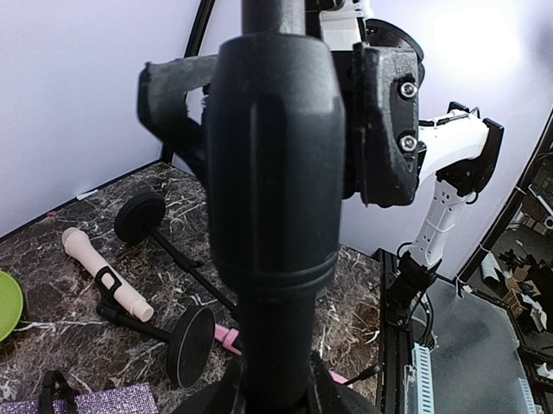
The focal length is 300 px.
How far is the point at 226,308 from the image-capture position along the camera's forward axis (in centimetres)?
48.0

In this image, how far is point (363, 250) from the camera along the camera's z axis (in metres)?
0.859

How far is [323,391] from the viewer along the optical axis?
0.066 meters

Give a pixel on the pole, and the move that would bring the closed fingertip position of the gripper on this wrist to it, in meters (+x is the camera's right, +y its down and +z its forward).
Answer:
(275, 216), offset (-0.002, -0.053, -0.049)

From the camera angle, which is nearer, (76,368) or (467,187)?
(76,368)

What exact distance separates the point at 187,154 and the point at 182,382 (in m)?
0.310

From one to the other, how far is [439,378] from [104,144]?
2.961 feet

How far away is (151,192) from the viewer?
0.502 m

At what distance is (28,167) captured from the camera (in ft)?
1.425

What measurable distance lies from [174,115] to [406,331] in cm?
63.6

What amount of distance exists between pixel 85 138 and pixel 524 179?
3.663 feet

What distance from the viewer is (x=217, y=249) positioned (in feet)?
0.163

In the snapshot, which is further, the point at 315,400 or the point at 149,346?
the point at 149,346

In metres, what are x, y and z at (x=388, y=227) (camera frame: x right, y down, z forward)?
(0.343, 0.054, 0.809)

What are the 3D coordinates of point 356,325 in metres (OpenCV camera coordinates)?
(0.170, 0.230, 0.533)

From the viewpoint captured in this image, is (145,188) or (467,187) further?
(145,188)

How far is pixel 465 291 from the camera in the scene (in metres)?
0.761

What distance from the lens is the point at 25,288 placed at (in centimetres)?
34.4
